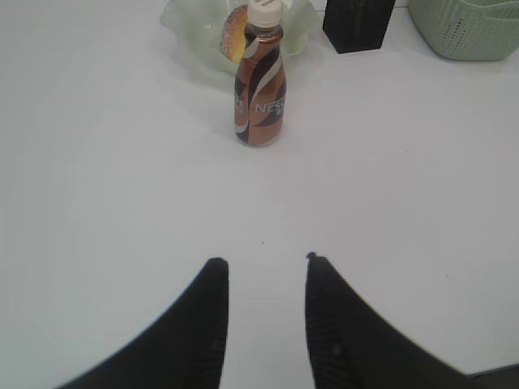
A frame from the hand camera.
How does the arm need to move the fingertips, in the gripper frame, to reach the bottle at 260,85? Roughly is fine. Left 0 cm, then up 2 cm, then forward 32 cm.
